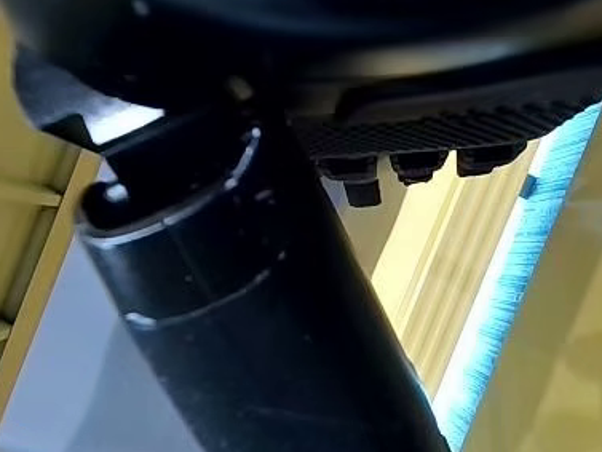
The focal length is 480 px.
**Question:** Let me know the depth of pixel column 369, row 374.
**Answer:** 61 mm.

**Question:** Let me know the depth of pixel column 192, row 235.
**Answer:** 55 mm.

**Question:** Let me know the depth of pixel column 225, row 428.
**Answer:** 61 mm.

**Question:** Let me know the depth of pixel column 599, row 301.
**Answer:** 630 mm.

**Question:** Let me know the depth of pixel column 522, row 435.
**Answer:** 664 mm.

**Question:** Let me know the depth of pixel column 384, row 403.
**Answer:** 61 mm.

